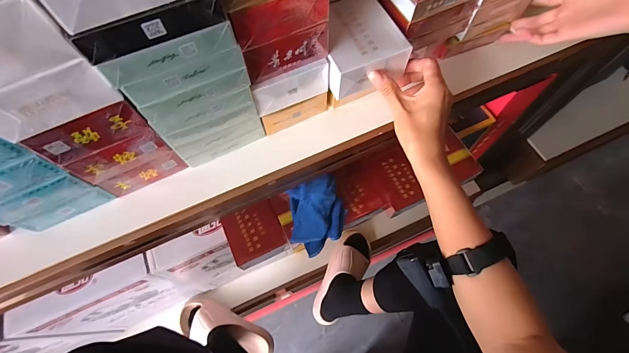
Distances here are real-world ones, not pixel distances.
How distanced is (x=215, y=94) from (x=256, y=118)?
0.072 meters

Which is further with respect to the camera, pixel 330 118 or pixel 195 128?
pixel 330 118

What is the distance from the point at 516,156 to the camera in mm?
1030

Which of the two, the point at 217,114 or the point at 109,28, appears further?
the point at 217,114

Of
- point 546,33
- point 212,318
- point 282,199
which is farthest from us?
point 212,318

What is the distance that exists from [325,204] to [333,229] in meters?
0.043

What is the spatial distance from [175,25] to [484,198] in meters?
1.179

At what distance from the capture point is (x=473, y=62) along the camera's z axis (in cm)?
66.7

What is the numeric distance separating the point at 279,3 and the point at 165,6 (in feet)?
0.302

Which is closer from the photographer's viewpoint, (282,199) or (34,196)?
(34,196)

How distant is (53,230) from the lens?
2.087 feet

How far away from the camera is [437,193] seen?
34.5 cm

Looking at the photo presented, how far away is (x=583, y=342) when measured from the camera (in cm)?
122.6

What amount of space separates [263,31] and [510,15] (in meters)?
0.355

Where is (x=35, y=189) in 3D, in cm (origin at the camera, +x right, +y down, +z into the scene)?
(-27.5, 1.3, 31.0)

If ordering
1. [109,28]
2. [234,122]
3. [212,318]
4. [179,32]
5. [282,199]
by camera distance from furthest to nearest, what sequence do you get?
[212,318]
[282,199]
[234,122]
[179,32]
[109,28]

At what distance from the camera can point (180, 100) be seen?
28.8 centimetres

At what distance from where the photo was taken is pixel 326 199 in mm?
494

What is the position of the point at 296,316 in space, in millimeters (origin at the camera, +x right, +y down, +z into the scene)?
(-54, 433, 971)

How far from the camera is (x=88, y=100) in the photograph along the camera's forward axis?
9.82 inches

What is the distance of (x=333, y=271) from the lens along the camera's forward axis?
0.809 meters

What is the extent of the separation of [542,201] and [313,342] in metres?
0.952

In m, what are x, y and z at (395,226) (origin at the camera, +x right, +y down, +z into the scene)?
(0.222, 0.139, 0.864)
